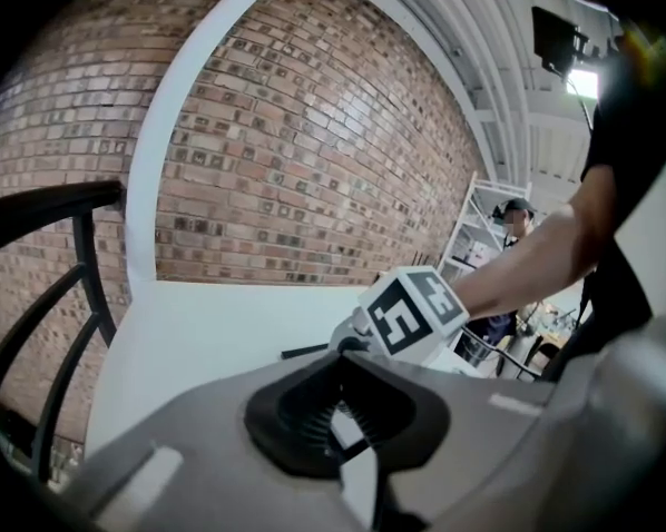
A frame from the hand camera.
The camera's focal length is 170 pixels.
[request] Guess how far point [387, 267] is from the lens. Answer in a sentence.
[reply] From where the picture was taken, point [387, 267] is about 46.7 inches away.
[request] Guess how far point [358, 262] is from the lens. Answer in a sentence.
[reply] From where the picture was taken, point [358, 262] is about 39.5 inches away.
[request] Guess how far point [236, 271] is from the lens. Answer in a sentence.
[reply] From where the picture was taken, point [236, 271] is about 25.7 inches away.
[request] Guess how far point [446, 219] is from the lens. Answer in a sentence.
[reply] From where the picture was taken, point [446, 219] is about 54.6 inches away.
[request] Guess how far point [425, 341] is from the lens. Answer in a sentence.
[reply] From where the picture was taken, point [425, 341] is about 4.2 inches away.
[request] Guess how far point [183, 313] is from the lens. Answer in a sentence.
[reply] From where the picture was taken, point [183, 313] is about 10.3 inches away.
